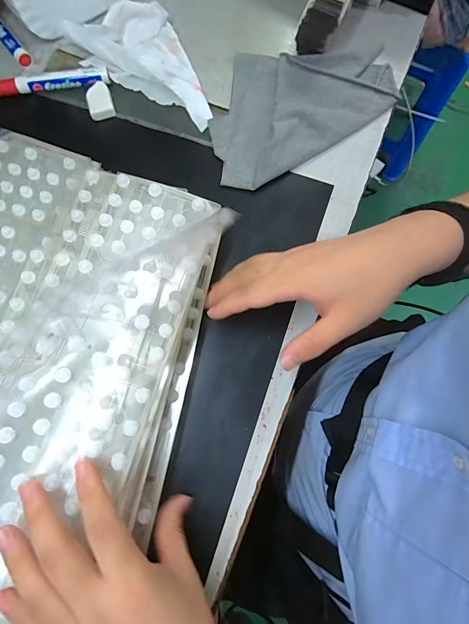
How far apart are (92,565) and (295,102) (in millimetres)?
433

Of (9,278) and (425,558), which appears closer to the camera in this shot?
(425,558)

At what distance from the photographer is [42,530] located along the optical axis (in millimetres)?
195

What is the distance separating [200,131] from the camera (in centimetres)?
35.5

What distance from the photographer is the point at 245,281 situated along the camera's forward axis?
0.27 meters

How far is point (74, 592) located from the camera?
0.19m

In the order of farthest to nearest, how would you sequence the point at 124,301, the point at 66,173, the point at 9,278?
the point at 66,173, the point at 9,278, the point at 124,301

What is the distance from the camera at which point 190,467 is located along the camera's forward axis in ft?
0.91

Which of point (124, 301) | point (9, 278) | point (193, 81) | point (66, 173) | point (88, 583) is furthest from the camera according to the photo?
point (193, 81)

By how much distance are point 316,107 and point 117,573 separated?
0.44 m

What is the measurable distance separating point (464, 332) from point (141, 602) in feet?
0.93

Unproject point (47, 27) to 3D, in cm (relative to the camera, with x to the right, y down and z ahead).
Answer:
(-20.9, -31.7, 35.9)

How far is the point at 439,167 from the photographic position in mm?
1629

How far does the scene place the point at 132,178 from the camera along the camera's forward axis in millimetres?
275

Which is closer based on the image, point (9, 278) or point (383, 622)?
point (383, 622)

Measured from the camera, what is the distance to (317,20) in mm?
338

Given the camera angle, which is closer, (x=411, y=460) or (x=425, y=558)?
(x=425, y=558)

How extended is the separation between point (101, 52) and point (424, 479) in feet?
1.65

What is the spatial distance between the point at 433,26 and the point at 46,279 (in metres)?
1.12

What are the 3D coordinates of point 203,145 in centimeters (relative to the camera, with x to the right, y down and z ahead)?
(-3.4, -18.0, 35.5)

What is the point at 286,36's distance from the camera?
38.1 cm

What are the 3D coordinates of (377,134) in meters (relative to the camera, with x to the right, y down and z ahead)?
(0.152, -0.191, 0.361)

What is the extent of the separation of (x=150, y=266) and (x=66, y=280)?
0.217ft
